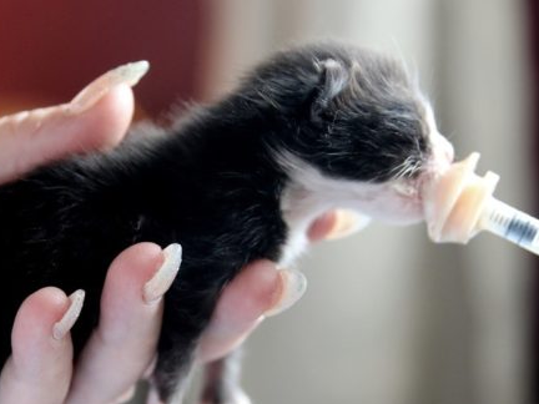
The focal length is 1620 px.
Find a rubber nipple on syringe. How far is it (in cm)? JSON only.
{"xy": [458, 201], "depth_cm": 31.5}
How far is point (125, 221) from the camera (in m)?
0.324
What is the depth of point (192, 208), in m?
0.324
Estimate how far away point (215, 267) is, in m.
0.321
